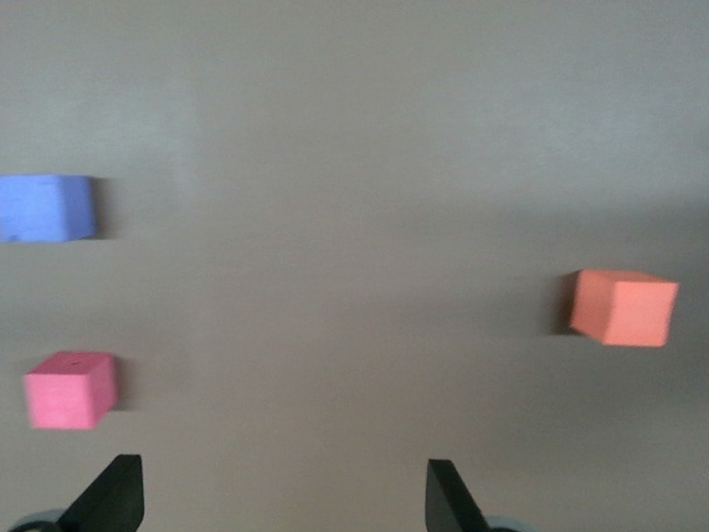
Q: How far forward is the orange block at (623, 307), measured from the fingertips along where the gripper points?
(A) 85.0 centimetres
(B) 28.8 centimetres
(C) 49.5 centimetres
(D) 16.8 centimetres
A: B
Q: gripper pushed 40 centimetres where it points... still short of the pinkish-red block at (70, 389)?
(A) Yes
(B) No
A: B
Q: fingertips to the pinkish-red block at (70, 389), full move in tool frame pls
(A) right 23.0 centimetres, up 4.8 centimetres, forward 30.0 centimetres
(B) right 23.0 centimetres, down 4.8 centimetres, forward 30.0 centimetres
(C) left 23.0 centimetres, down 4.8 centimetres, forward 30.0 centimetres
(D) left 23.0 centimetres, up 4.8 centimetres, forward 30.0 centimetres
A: C
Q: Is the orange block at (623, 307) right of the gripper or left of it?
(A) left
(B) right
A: B
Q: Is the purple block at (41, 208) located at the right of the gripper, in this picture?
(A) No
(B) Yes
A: A
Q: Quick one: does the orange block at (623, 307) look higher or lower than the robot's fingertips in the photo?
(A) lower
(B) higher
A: B
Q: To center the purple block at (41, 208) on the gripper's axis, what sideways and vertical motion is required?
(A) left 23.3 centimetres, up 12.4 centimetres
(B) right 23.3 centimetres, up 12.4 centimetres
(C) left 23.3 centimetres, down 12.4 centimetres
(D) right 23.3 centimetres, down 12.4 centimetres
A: A
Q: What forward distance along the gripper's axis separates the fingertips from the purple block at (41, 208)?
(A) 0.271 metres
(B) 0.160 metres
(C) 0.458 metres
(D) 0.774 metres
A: A
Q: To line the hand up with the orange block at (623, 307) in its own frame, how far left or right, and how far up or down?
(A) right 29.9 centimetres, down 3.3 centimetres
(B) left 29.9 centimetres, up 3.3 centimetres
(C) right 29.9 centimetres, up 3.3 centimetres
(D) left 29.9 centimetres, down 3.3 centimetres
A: C
